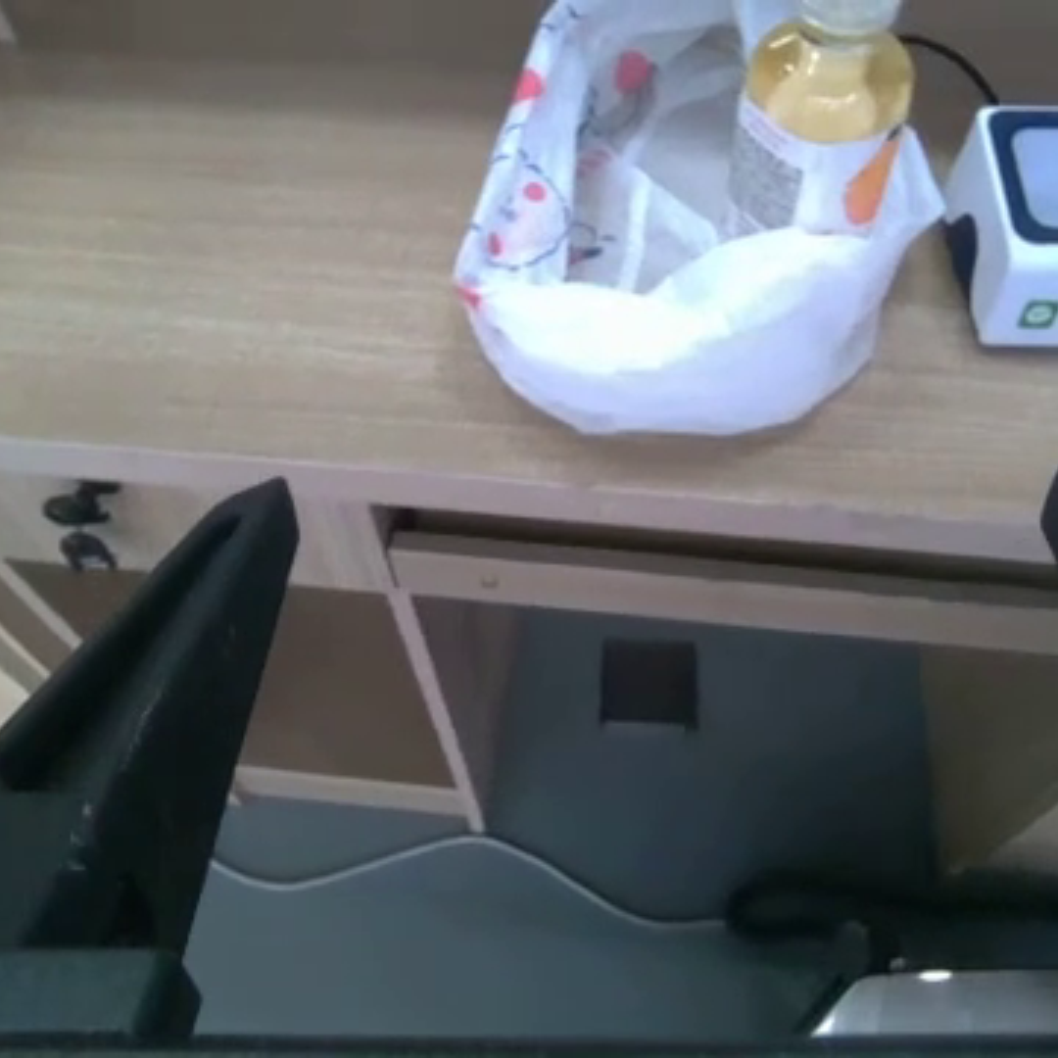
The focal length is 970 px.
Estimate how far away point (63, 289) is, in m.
0.512
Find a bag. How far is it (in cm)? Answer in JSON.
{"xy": [656, 327], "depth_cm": 41.1}
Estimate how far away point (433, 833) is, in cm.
107.5
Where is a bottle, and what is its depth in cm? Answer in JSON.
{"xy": [833, 72], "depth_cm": 37.5}
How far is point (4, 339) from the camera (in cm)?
49.2
